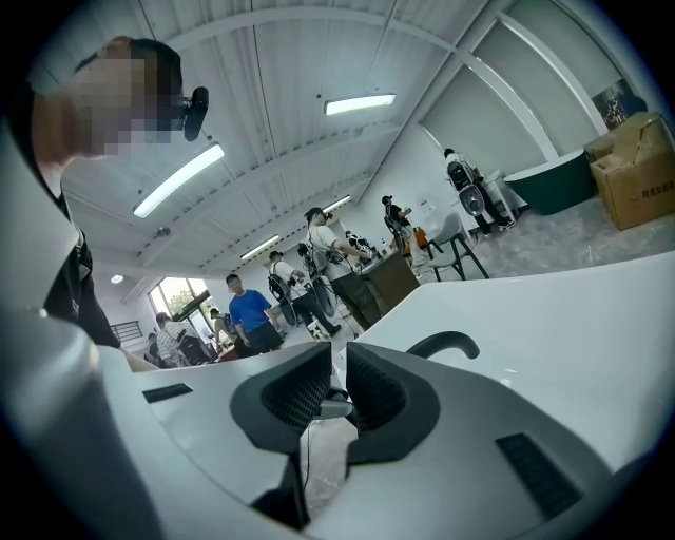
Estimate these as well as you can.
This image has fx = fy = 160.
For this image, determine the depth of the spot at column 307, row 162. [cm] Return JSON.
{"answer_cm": 275.8}
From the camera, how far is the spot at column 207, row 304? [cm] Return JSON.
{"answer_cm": 512.0}
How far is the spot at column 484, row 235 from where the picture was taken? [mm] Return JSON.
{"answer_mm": 2133}
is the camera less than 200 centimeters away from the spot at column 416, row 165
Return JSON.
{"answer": false}
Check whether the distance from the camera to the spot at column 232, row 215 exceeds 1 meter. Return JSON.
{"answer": true}
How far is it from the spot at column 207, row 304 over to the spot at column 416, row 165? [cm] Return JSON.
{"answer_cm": 820.2}
